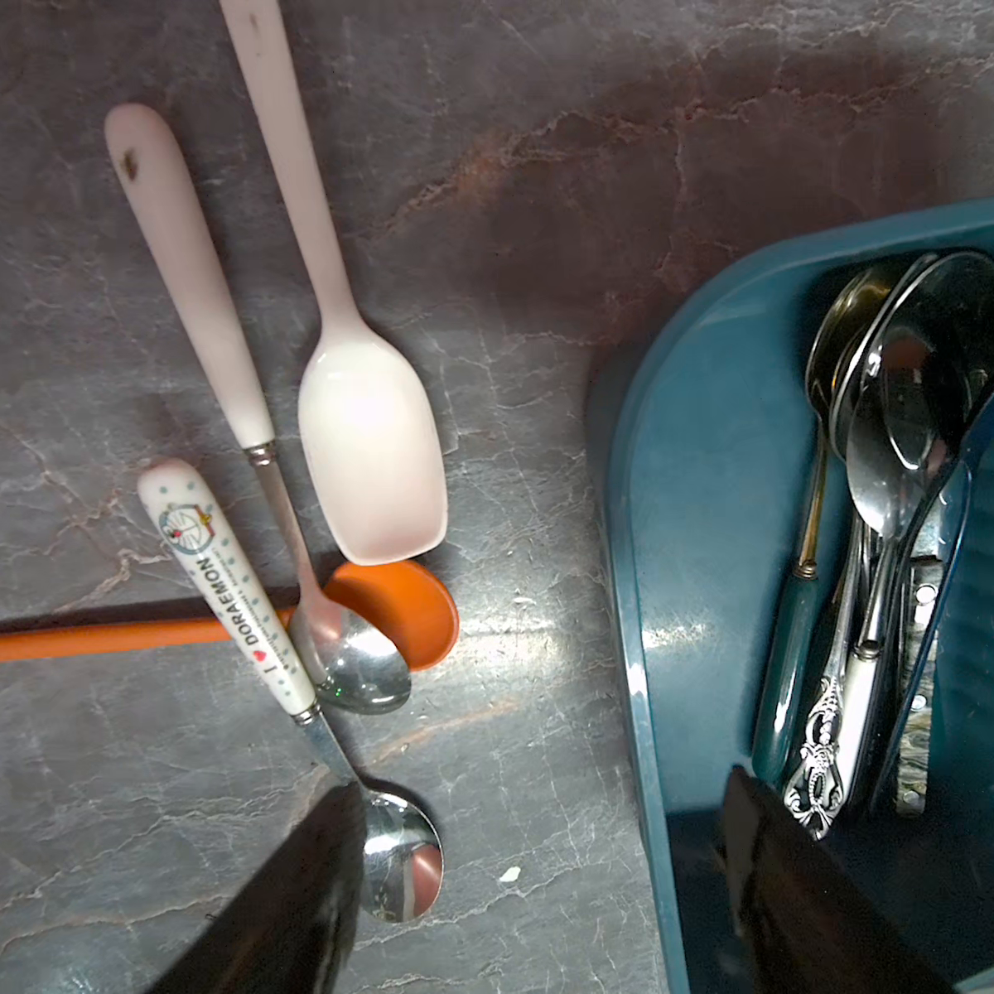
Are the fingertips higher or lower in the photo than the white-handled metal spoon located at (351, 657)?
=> lower
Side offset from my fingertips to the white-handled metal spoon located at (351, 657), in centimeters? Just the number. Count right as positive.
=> -6.2
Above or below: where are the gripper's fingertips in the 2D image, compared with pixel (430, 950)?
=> above
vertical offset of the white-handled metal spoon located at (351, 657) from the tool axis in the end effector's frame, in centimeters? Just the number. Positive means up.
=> -3.6
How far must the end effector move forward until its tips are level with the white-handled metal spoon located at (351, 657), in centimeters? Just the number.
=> 7.4
